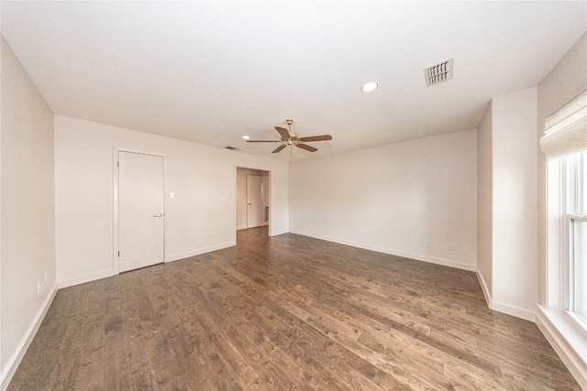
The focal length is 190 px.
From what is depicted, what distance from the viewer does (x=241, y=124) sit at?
9.73ft

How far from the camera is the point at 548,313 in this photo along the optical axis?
177 centimetres

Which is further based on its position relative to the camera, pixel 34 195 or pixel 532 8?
pixel 34 195

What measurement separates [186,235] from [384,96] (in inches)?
171

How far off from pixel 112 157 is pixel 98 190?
568 millimetres

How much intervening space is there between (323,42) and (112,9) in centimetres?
135

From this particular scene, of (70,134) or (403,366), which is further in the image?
(70,134)

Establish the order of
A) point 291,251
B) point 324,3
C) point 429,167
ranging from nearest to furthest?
point 324,3, point 429,167, point 291,251

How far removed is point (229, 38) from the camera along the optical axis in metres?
1.35

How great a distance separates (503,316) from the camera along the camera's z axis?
2.07 m

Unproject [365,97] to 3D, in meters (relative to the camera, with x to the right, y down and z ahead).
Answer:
(0.84, -1.15, 2.18)

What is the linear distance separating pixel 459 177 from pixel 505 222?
155 cm

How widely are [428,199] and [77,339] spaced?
5285mm

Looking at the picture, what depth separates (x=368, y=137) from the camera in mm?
3719

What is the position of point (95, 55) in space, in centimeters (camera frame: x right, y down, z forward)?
(-162, -115, 152)

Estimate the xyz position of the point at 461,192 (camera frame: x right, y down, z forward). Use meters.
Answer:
(3.03, -0.05, 3.35)

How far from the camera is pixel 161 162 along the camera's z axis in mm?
3676

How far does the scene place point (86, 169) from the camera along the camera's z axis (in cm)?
291

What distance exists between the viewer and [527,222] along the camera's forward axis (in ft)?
6.57

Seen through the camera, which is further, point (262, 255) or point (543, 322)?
point (262, 255)

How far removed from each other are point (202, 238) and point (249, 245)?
1.16 metres

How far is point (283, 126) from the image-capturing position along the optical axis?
10.1 feet

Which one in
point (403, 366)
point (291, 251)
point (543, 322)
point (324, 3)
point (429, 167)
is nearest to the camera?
point (324, 3)
